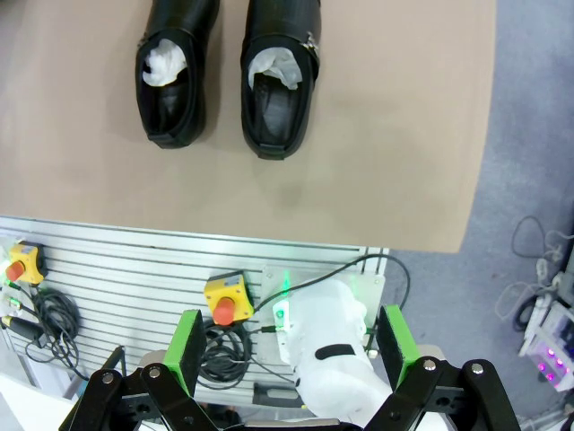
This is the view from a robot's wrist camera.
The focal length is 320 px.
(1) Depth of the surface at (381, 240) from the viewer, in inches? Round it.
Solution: Approximately 18 in
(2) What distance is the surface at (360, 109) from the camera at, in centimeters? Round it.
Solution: Approximately 39 cm
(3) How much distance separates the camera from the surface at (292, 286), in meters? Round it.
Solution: Approximately 0.62 m
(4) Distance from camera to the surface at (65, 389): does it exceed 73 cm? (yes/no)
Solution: Yes
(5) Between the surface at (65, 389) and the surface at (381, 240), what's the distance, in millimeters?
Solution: Approximately 1248 mm
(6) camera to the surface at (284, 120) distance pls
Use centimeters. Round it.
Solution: Approximately 34 cm
